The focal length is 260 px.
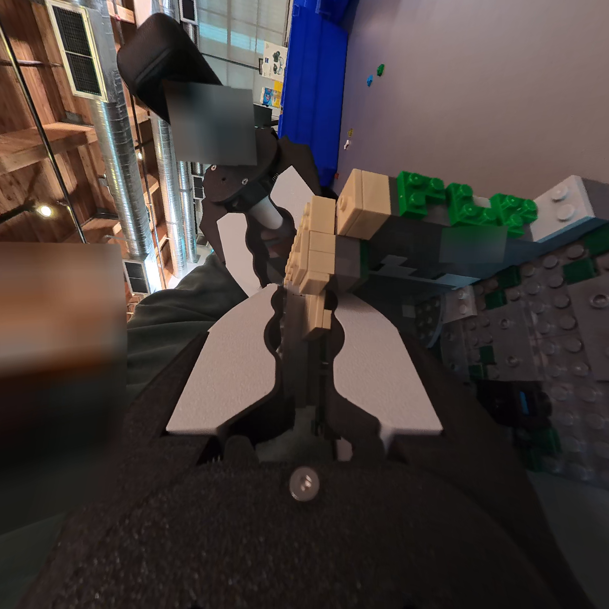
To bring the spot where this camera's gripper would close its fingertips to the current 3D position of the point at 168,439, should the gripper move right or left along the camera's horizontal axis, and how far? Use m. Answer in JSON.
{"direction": "left", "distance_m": 0.032}

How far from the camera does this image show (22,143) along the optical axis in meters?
2.492

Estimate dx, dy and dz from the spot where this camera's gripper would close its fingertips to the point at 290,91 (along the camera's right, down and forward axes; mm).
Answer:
(-23, -335, 267)

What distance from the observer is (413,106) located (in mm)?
218

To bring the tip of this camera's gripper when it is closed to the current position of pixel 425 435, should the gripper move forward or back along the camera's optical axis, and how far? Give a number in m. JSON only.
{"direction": "back", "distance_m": 0.082}

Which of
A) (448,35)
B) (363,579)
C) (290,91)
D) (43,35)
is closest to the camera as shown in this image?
(363,579)

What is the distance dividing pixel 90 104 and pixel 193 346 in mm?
4231

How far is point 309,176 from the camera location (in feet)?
0.586

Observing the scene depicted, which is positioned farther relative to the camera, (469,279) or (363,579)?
(469,279)

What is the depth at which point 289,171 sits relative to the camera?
0.614 ft

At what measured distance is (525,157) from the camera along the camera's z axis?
118 millimetres

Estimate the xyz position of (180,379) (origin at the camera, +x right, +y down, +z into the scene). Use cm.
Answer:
(-3.7, 2.2, 7.6)

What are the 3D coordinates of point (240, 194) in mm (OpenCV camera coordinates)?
(-50, -86, 200)

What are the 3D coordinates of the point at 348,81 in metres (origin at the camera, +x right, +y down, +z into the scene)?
(0.073, -0.373, 0.426)

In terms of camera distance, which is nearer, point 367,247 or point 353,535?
point 353,535

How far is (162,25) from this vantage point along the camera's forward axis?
134 mm

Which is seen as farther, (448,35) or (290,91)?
(290,91)

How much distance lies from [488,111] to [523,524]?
18.5cm

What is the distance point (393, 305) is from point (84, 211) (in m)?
5.119

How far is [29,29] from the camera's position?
268.5 cm

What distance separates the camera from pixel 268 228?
0.766ft

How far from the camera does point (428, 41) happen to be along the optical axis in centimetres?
20.7

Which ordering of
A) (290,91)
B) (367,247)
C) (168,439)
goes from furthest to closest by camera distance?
(290,91)
(367,247)
(168,439)

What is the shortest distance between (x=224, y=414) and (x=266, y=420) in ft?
0.040

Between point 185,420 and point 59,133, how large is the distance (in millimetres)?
4421

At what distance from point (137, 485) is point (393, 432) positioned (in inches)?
2.26

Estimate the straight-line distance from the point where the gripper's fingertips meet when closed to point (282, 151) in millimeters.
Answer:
120
